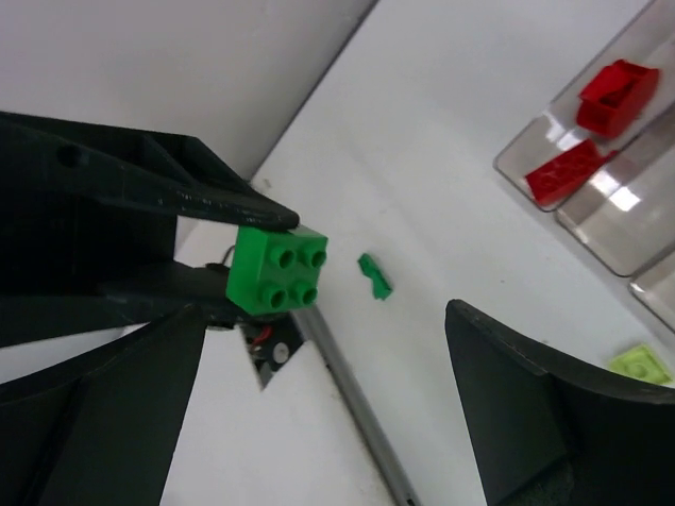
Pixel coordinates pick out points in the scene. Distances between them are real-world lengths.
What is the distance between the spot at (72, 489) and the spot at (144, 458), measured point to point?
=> 2.7 centimeters or so.
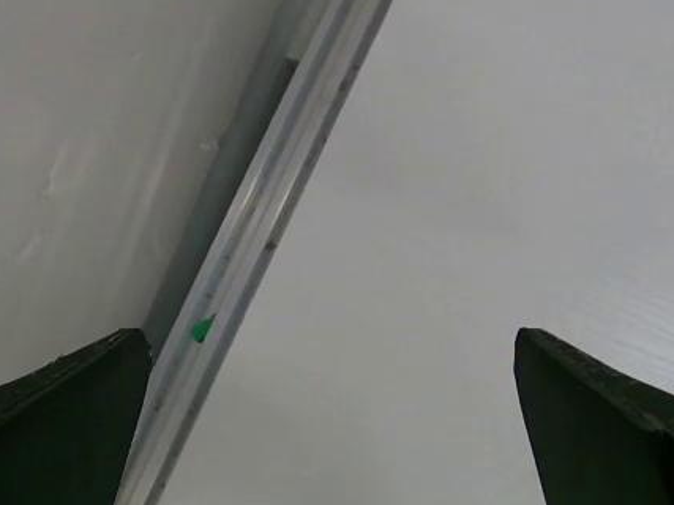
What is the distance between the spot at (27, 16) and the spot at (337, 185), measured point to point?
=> 19.5 centimeters or so.
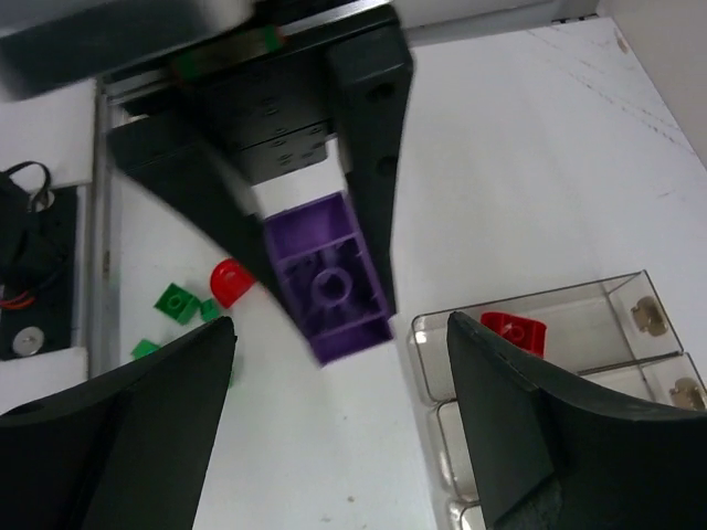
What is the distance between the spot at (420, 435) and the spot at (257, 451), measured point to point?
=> 15.3 centimeters or so.
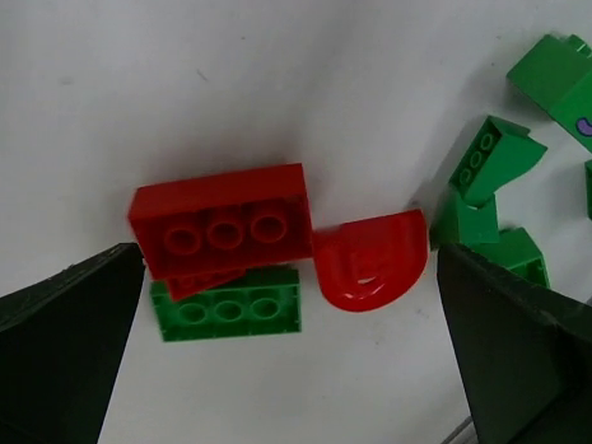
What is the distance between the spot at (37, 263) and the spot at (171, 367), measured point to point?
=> 8.6 centimeters or so.
